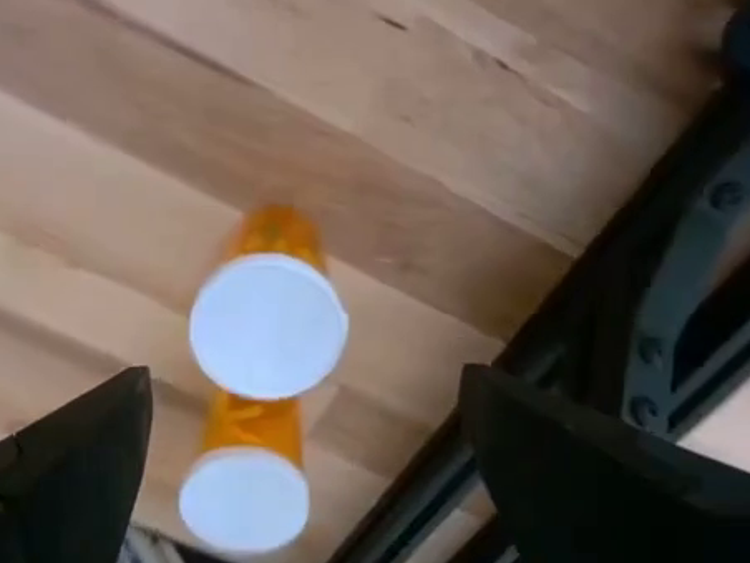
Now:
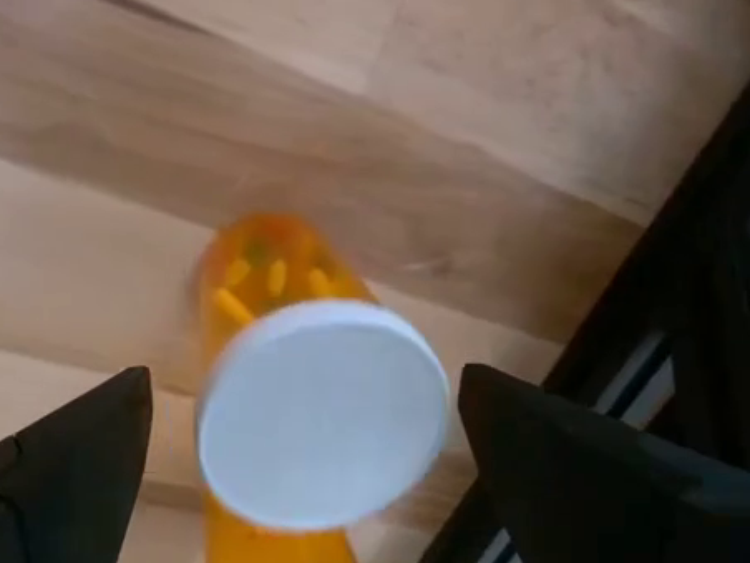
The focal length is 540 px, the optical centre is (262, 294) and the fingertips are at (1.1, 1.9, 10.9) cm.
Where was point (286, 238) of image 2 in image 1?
[288, 224]
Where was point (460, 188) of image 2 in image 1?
[425, 209]
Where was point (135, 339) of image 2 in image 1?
[181, 278]
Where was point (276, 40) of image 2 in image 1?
[299, 93]
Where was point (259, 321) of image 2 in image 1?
[236, 258]
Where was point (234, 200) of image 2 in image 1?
[258, 194]
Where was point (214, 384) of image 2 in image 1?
[200, 295]
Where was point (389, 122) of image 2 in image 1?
[372, 154]
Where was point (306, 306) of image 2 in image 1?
[266, 254]
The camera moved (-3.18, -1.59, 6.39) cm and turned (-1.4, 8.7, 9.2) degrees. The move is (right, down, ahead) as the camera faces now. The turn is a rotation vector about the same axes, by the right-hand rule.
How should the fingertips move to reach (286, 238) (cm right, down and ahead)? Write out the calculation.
Same point in image 1: (288, 224)
Lens distortion: small
Without the rotation = (288, 224) rotated by (1.4, -8.7, -9.2) degrees = (193, 213)
Parallax in x = 193 - 286 = -93 px
Pixels from centre = 193 - 262 = -69 px
Depth = (focal length * move right - pixels from centre * move ahead) / parallax = (540 * (-3.18) - (-69) * 6.39) / (-93) = (-1717.2 - (-440.91)) / (-93) = -1276.29 / (-93) = 13.7 cm
Right of the camera = (x - centre x) * depth / focal length = (286 - 262) * 13.7 / 540 = 0.6 cm
Down from the camera = (y - centre y) * depth / focal length = (238 - 294) * 13.7 / 540 = -1.4 cm
Offset = (right, down, depth) - fingertips = (0.6, -1.4, 13.7) - (1.1, 1.9, 10.9) = (-0.5, -3.3, 2.8) cm
Between the fingers? no
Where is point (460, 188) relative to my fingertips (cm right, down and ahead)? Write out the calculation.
Same point in image 1: (425, 209)
Lens distortion: small
Without the rotation = (425, 209) rotated by (1.4, -8.7, -9.2) degrees = (324, 180)
Parallax in x = 324 - 460 = -136 px
Pixels from centre = 324 - 262 = 62 px
Depth = (focal length * move right - pixels from centre * move ahead) / parallax = (540 * (-3.18) - 62 * 6.39) / (-136) = (-1717.2 - 396.18) / (-136) = -2113.38 / (-136) = 15.5 cm
Right of the camera = (x - centre x) * depth / focal length = (460 - 262) * 15.5 / 540 = 5.7 cm
Down from the camera = (y - centre y) * depth / focal length = (188 - 294) * 15.5 / 540 = -3.0 cm
Offset = (right, down, depth) - fingertips = (5.7, -3.0, 15.5) - (1.1, 1.9, 10.9) = (4.6, -4.9, 4.6) cm
Between the fingers? no
